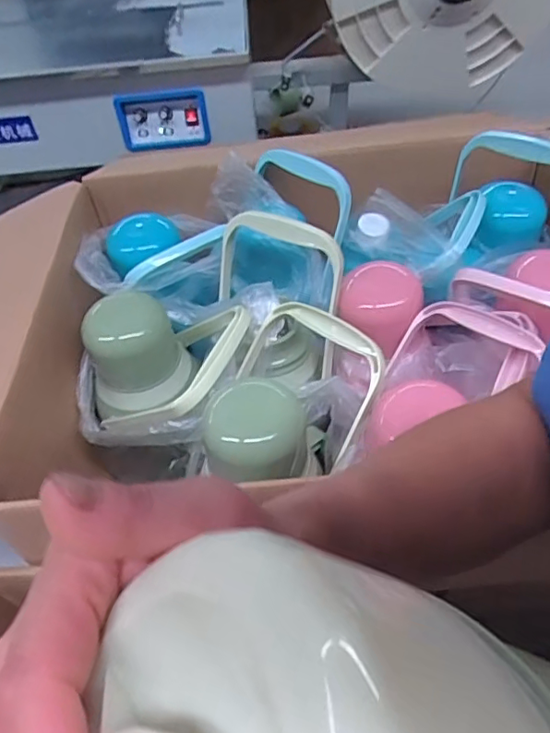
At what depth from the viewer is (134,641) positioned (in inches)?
5.39

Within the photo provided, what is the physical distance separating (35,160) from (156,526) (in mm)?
1212

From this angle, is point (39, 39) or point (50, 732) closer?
point (50, 732)

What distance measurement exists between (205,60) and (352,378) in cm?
70.2

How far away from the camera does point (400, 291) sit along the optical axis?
645 millimetres

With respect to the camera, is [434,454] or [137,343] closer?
[434,454]

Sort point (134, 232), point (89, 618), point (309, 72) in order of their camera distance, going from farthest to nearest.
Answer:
1. point (309, 72)
2. point (134, 232)
3. point (89, 618)

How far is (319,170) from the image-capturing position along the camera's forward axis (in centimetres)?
71.8

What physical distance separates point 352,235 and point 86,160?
67.6cm

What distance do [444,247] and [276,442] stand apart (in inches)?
12.61

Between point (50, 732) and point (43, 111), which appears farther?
point (43, 111)

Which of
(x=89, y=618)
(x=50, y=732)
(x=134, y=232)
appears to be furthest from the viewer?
(x=134, y=232)

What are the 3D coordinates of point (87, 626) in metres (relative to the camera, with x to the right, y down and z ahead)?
(-0.046, 0.064, 0.136)

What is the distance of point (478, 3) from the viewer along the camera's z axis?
1.091 metres

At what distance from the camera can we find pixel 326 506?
216 mm

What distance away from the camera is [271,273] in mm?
757

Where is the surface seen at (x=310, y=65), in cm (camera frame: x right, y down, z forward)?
(9.1, -77.3, 142.0)

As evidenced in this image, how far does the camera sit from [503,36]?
3.781 ft

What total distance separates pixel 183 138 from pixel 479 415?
1.027 m

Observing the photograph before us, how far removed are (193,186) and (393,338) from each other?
0.395 meters

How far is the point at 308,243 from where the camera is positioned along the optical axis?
62.0 centimetres

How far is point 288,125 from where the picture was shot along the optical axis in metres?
1.761

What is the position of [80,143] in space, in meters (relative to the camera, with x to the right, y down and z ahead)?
(-0.389, -0.447, 1.110)
